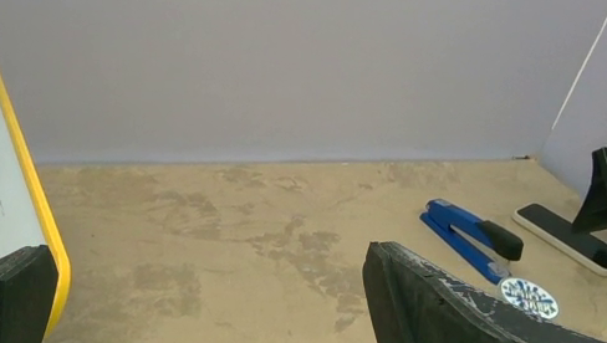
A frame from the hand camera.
| pixel (280, 288) z-depth | 62 centimetres |
| pixel (261, 310) depth value | 58 centimetres |
| farther target (pixel (249, 199), pixel (345, 106)) | pixel (345, 106) |
| distance from camera to pixel (306, 15) | 77 centimetres |
| range to pixel (81, 129) | 74 centimetres |
| pixel (345, 106) to pixel (280, 288) dist | 37 centimetres |
| camera depth of pixel (448, 266) | 72 centimetres |
